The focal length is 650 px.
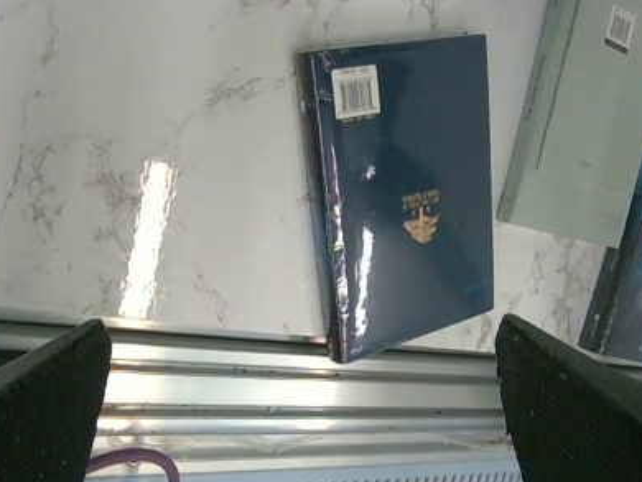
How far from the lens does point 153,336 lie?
16.02 inches

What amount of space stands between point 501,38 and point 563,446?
1.497 ft

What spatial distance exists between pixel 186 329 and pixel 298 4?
0.732 feet

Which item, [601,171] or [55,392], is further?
[601,171]

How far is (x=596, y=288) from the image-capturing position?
63.1 centimetres

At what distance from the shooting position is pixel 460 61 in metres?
0.466

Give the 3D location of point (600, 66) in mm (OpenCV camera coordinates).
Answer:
(234, -146, 546)

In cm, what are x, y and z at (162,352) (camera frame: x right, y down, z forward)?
(-10.2, 7.2, 40.9)

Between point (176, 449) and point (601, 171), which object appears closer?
point (176, 449)

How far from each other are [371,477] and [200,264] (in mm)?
238

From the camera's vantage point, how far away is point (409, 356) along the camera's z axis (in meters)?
0.525

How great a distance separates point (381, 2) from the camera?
0.448m

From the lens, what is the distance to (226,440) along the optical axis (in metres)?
0.443

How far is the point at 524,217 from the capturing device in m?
0.537

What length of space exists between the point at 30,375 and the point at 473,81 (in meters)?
0.426

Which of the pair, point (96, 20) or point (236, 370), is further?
point (236, 370)

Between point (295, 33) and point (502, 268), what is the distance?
27.3 cm

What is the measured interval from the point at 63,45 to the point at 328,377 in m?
0.289

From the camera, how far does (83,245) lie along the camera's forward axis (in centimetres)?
37.4

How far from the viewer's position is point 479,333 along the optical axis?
559 mm

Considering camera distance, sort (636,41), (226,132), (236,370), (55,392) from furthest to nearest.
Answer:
(636,41) → (236,370) → (226,132) → (55,392)

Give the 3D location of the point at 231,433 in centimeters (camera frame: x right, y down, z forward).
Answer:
(-6.3, 13.4, 44.5)

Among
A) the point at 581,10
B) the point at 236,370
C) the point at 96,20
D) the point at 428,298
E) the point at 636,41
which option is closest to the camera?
the point at 96,20
